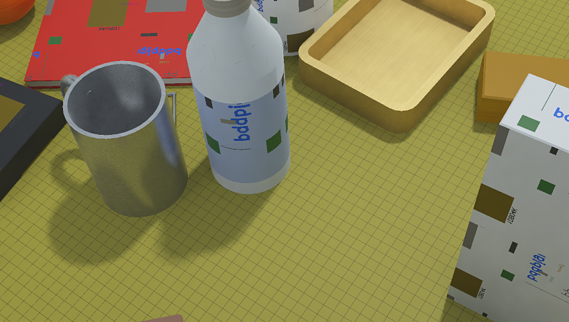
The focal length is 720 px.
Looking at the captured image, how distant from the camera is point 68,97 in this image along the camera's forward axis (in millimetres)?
494

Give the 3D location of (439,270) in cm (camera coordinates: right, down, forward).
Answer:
(11.0, 7.7, 51.1)

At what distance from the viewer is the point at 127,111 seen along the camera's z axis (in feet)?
1.81

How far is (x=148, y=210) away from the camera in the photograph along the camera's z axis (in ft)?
1.78

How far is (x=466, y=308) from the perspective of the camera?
0.49 meters

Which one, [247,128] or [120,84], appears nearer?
[247,128]

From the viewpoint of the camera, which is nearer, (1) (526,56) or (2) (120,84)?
(2) (120,84)

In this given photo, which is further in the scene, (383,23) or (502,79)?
(383,23)

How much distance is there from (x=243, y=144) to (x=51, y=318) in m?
0.18

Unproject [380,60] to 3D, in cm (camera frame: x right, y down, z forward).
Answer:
(8.3, -8.8, 63.0)

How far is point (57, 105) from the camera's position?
588 millimetres

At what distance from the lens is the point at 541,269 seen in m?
0.41

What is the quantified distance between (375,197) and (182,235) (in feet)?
0.49

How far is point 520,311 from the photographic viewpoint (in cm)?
45.8

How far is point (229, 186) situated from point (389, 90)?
162mm

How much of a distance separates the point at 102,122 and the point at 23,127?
7.6cm

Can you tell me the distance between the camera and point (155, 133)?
0.49 m
